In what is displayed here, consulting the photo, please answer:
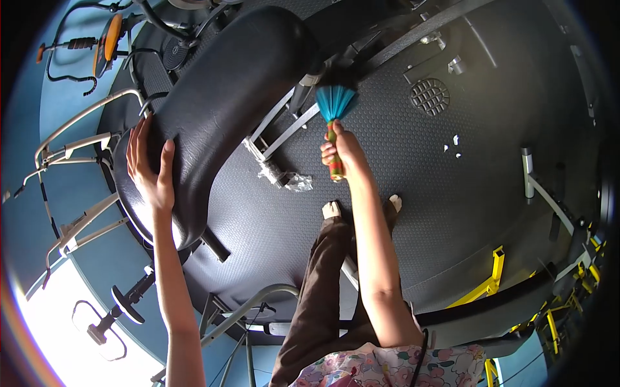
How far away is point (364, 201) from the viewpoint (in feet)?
0.966

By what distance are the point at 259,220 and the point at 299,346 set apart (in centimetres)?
76.3

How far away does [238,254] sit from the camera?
1.223 m

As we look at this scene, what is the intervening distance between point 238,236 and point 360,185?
1.050 m

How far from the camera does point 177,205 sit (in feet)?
0.791

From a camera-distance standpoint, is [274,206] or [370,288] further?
[274,206]

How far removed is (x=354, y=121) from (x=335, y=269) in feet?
1.966

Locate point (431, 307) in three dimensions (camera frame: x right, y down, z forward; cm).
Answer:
(99.0, 96.0, 116.0)

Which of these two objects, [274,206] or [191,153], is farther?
[274,206]

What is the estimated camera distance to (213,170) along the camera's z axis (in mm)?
244

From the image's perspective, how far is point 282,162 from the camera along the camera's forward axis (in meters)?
0.933

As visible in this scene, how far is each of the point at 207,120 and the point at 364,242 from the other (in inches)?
10.83

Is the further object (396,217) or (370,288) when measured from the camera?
(396,217)

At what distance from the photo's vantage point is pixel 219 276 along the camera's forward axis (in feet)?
4.567

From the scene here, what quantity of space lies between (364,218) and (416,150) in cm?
66.7

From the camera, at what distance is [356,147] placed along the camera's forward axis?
303mm

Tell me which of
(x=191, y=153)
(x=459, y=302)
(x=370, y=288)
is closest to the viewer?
(x=191, y=153)

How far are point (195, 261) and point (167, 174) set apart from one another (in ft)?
5.076

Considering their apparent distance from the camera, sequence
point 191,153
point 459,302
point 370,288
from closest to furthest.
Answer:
1. point 191,153
2. point 370,288
3. point 459,302

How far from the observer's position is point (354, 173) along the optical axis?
0.300 metres

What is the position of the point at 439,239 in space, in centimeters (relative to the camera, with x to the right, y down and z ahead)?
(72.3, 28.6, 90.5)

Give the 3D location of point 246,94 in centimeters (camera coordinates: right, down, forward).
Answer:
(-5.7, -8.6, 16.3)

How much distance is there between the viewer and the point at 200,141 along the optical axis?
0.186 meters
